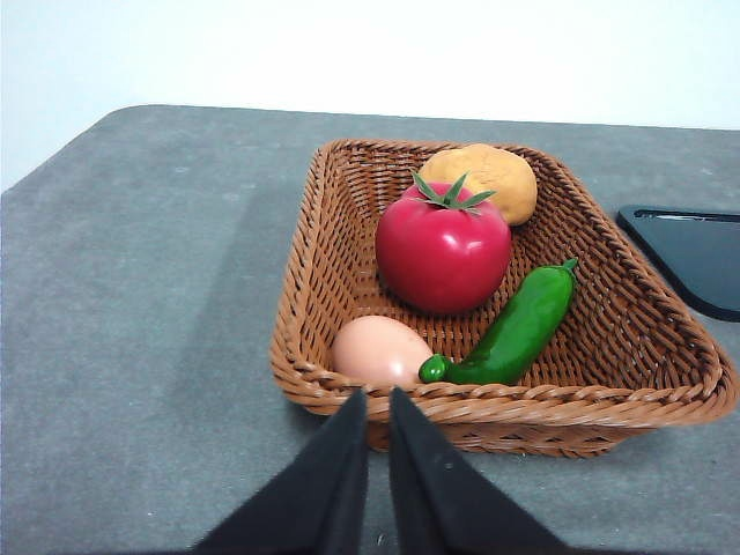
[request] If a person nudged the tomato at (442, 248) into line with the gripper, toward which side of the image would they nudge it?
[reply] Left.
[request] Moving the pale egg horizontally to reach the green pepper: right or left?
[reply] Right.
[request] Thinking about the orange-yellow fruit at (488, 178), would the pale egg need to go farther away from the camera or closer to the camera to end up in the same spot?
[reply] Farther.
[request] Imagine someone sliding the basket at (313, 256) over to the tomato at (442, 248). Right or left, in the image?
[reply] Right.
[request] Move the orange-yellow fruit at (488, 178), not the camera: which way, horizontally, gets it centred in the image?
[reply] Left.
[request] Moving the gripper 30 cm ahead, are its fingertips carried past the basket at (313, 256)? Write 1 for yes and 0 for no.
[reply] 1
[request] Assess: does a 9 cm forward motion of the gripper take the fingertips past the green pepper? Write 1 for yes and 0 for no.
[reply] 0
